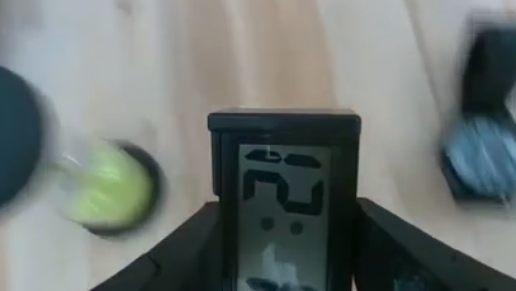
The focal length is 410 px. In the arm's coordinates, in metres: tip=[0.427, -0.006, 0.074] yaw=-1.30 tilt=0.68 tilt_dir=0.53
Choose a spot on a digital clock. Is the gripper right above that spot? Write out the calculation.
Digital clock: pixel (284, 151)
Where the gripper would land: (290, 216)
Gap right in the image ≈ 0.001 m
Gap up in the image ≈ 0.013 m
Image right, in the arm's axes = (cos(yaw), sin(yaw)) = (cos(-1.30), sin(-1.30)) = (0.267, -0.964)
Image up, in the arm's axes = (-sin(yaw), cos(yaw)) = (0.964, 0.267)
Move = gap right · image right + gap up · image up = 0.001 · (0.267, -0.964) + 0.013 · (0.964, 0.267) = (0.013, 0.003) m
New position = tip + move = (0.427, -0.006) + (0.013, 0.003) = (0.440, -0.003) m
Distance to move = √(0.013² + 0.003²) = 0.013 m
Lined up (within 0.02 m)? 0.013 < 0.02, so yes
